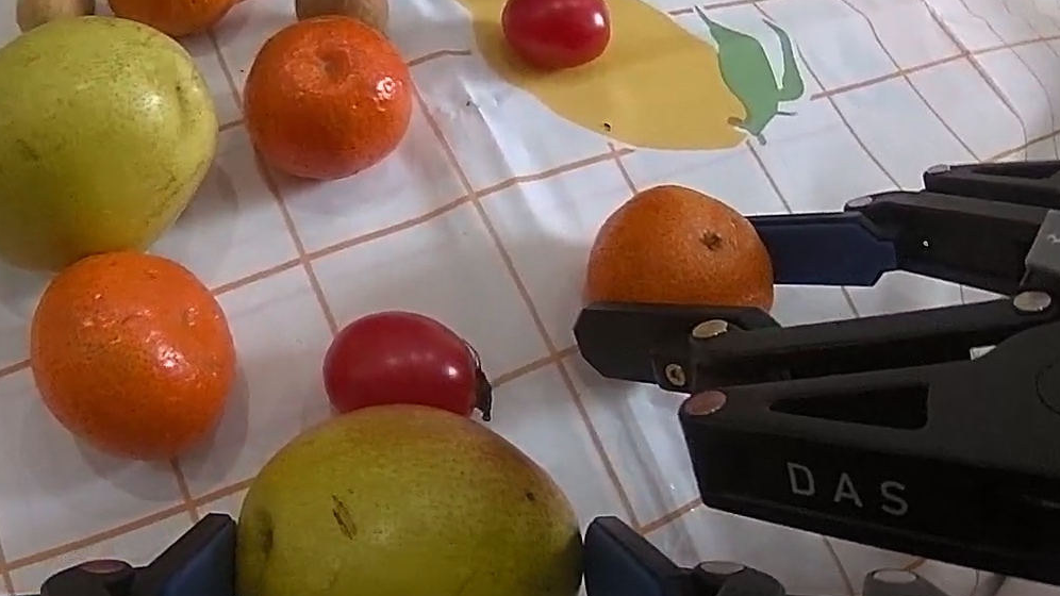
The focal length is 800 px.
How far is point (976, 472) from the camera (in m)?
0.082
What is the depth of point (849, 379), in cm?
10.9
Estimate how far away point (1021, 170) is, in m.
0.150
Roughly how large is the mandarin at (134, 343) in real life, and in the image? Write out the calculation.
Actual size ≈ 4.3 cm
Endpoints: (100, 448), (163, 258)
Size in the image = sqrt((163 - 100)^2 + (448 - 258)^2) = 200 px
